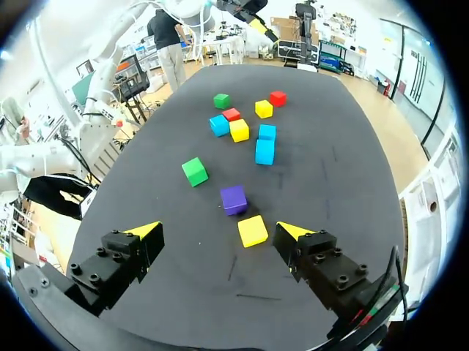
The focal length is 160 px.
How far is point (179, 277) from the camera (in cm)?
16.8
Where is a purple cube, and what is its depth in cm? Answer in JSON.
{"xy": [233, 197], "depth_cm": 20.1}
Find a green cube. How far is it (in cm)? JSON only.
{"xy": [194, 170], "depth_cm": 23.6}
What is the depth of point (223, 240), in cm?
19.6
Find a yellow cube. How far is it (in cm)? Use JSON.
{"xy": [253, 232], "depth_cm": 17.0}
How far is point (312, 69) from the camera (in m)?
1.739
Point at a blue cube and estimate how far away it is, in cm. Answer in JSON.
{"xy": [218, 123], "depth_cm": 29.9}
